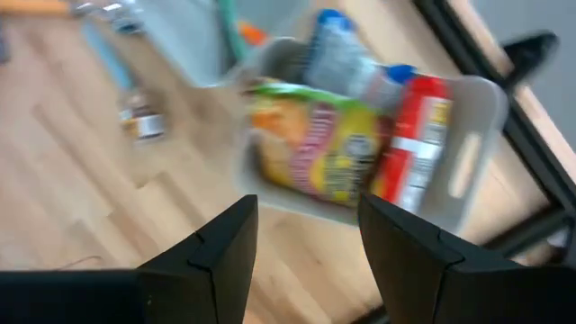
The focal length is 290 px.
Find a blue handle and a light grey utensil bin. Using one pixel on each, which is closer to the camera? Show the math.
Blue handle: pixel (117, 67), depth ≈ 31.5 cm
Light grey utensil bin: pixel (479, 112), depth ≈ 23.4 cm
Compare the depths: 23.4 < 31.5
Closer to the camera: light grey utensil bin
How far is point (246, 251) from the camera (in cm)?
8.4
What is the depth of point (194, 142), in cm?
33.2
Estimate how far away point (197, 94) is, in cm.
32.3
